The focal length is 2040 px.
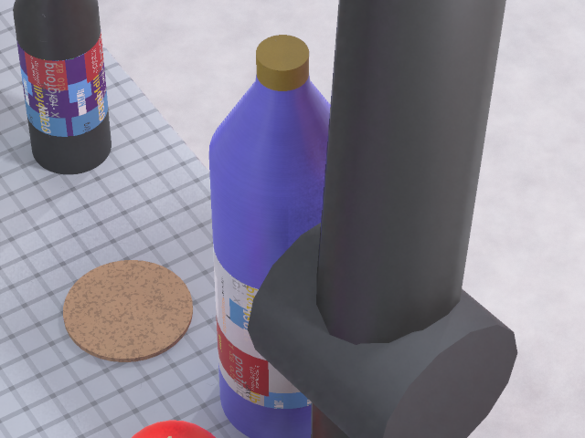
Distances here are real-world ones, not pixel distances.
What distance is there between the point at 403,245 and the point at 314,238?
106 mm

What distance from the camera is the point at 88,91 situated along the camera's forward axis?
57.49 inches

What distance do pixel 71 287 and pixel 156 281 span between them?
6.0cm

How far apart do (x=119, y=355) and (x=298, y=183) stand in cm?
27.7

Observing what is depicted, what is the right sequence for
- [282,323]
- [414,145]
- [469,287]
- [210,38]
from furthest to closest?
[210,38], [469,287], [282,323], [414,145]

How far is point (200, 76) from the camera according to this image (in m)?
2.612

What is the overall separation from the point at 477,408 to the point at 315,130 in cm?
18.3

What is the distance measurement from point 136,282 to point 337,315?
0.369 metres

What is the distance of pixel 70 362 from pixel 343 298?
14.29 inches

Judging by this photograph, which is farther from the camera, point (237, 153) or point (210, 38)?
point (210, 38)

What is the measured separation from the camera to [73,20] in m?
1.410

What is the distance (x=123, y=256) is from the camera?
1457mm

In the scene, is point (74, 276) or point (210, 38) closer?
point (74, 276)

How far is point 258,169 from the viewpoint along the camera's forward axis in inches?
45.98

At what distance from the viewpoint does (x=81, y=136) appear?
4.878ft

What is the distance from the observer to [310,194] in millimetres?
1173

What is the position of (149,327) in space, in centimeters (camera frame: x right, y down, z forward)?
(-9.9, 7.5, 140.7)

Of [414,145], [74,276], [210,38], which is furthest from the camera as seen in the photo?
[210,38]

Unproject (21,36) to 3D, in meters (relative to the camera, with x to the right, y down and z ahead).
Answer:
(-0.190, -0.128, 1.427)

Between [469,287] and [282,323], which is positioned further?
[469,287]

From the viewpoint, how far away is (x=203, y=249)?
1.462 meters

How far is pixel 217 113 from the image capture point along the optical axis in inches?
101.00

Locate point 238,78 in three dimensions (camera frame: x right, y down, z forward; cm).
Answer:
(-7.0, -18.0, 260.9)
